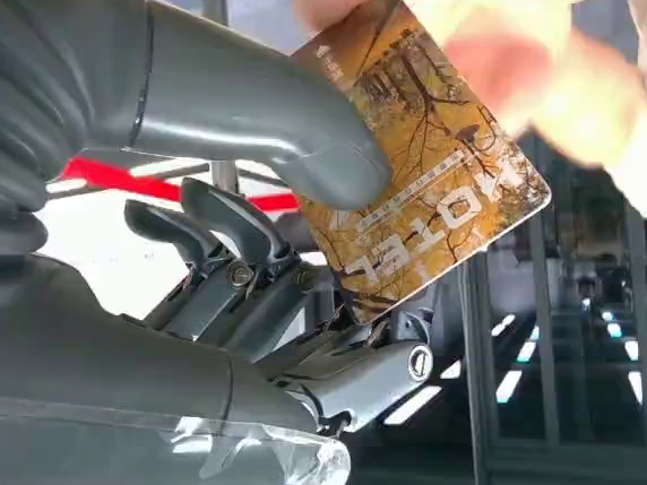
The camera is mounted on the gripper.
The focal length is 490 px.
Seen from the camera, point [525, 319] lies at a depth of 3.41 m.
Measured from the camera, the farther of point [277, 23] and point [574, 465] is point [574, 465].
The estimated depth of point [596, 367] from the camera is 3.13 m.
Looking through the camera, point [492, 308] is about 3.53 m away.
From where the picture was taken, point [641, 311] is about 3.03 m away.
The camera is separated from point [484, 433] by 3.37 m.
